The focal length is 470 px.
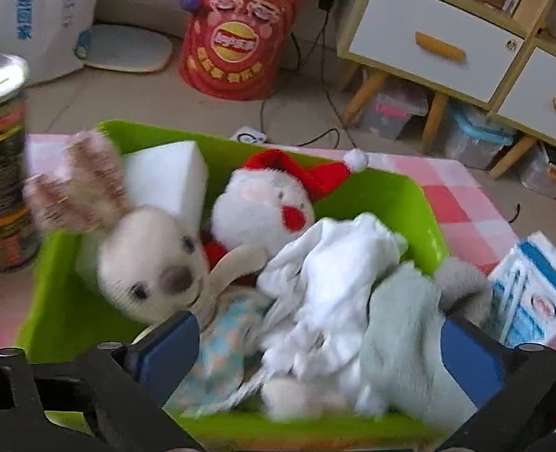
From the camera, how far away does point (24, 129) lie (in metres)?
0.226

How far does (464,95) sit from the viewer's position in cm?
98.2

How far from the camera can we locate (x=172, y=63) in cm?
112.6

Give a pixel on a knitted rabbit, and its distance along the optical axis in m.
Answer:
(150, 259), 0.206 m

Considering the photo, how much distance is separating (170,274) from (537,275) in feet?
0.710

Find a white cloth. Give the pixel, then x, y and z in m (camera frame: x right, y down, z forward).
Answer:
(337,287), at (0.033, 0.034, 0.258)

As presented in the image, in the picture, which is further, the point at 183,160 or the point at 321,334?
the point at 183,160

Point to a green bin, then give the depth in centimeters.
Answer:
[56,293], 22.0 centimeters

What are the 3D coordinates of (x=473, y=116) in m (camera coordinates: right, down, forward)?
(0.490, -0.277, 1.081)

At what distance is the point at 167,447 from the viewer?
65 millimetres

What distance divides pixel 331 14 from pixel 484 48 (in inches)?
15.31

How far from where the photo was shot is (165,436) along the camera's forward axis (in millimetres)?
69

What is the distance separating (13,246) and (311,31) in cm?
101.4

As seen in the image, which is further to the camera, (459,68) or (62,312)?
(459,68)

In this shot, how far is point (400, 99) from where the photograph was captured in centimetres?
106.3

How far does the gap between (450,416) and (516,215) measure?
3.415 ft

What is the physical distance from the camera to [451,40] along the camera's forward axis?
0.895 metres

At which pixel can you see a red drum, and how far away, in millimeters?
(240, 22), 935 millimeters

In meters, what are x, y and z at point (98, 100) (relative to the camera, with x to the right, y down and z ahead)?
(-0.398, -0.271, 0.945)

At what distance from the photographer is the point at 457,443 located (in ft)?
0.206

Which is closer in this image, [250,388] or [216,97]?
[250,388]

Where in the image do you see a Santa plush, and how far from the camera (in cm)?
[262, 209], 28.1 cm

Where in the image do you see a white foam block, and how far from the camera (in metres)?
(165, 171), 0.289 metres
